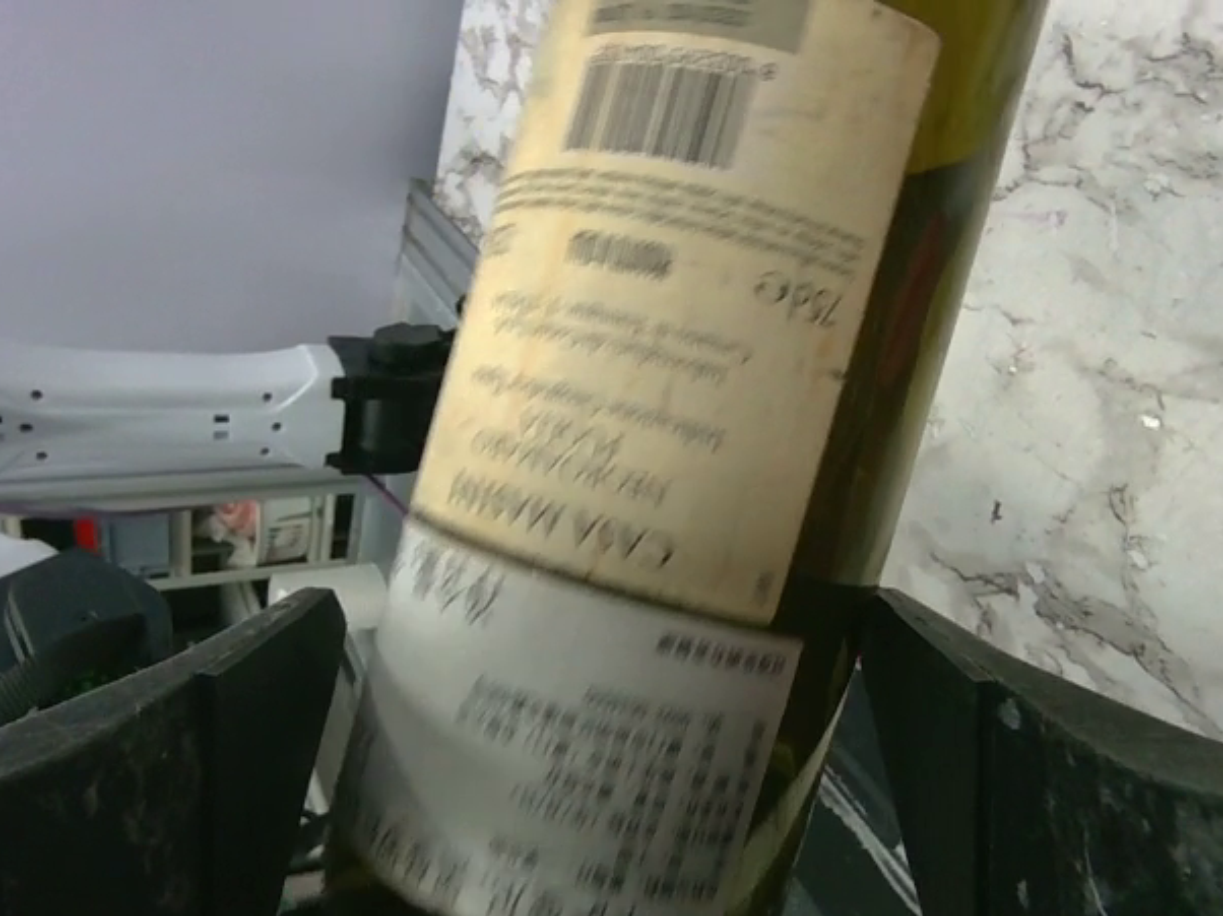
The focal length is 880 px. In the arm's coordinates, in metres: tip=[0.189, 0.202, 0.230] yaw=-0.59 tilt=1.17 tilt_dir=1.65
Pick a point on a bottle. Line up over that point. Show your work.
Bottle: at (685, 395)
Where the gripper would land: (1204, 523)
Error right in the image ≈ 0.043 m (measured parallel to the ground, though from here the point appears left of the landing spot)
Error up in the image ≈ 0.033 m
Image right, in the arm's axes = (cos(yaw), sin(yaw)) = (cos(-0.59), sin(-0.59)) = (0.831, -0.556)
Image up, in the arm's axes = (-sin(yaw), cos(yaw)) = (0.556, 0.831)
Move = error right · image right + error up · image up = 0.043 · (0.831, -0.556) + 0.033 · (0.556, 0.831) = (0.054, 0.004) m
New position = tip + move = (0.189, 0.202) + (0.054, 0.004) = (0.243, 0.206) m
Distance to move = √(0.054² + 0.004²) = 0.054 m
Already lined up (within 0.02 m)? 0.054 ≥ 0.02, so no
